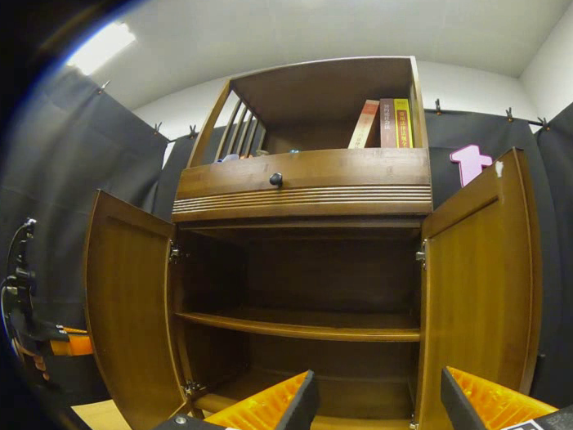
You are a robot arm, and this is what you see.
Query: What depth does the camera see the spot at pixel (435, 75) at? Give it in m.
Result: 1.713 meters
Query: Quick check: how far is the dark knob at (275, 180) from the brown shoe cabinet at (306, 187)? Give it in m.
Result: 0.061 meters
Query: Range to the brown shoe cabinet at (306, 187)? Give it in m.
Result: 0.488 meters
